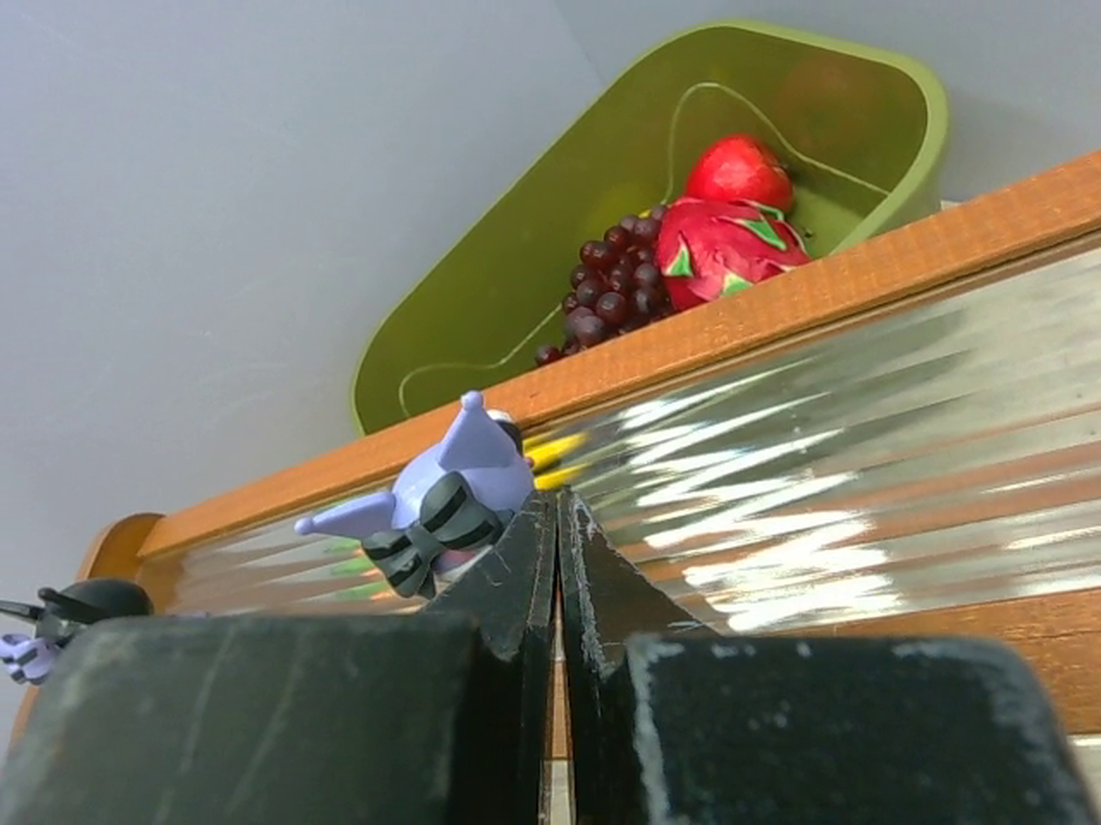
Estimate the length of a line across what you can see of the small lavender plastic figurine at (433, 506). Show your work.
True span: about 3.9 cm
Edge pixels: (370, 555), (519, 441)
Apparent span = sqrt((519 - 370)^2 + (555 - 441)^2) = 188 px
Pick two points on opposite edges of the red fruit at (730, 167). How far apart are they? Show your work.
True span: about 6.6 cm
Edge pixels: (698, 162), (788, 177)
Apparent span = sqrt((788 - 698)^2 + (177 - 162)^2) = 91 px
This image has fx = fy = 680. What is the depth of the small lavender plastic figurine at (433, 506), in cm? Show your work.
Distance from the camera = focal length * true span / apparent span = 680 * 3.9 / 188 = 14.1 cm
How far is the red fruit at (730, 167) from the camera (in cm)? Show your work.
Distance from the camera = focal length * true span / apparent span = 680 * 6.6 / 91 = 49.3 cm
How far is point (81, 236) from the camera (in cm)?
45.1
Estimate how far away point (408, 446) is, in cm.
21.6
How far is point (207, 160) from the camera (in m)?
0.48
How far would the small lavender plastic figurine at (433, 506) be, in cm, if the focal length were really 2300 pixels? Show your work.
Distance from the camera = focal length * true span / apparent span = 2300 * 3.9 / 188 = 47.7 cm
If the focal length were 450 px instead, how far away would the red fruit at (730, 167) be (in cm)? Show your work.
Distance from the camera = focal length * true span / apparent span = 450 * 6.6 / 91 = 32.6 cm
